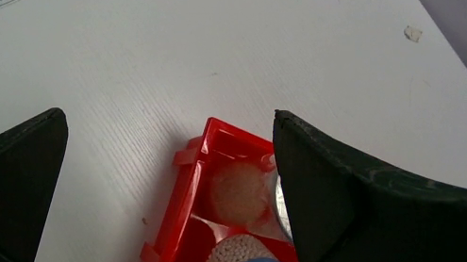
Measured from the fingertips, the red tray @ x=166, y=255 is 17cm away.
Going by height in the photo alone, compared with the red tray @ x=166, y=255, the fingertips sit higher.
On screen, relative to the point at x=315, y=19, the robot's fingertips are lower.
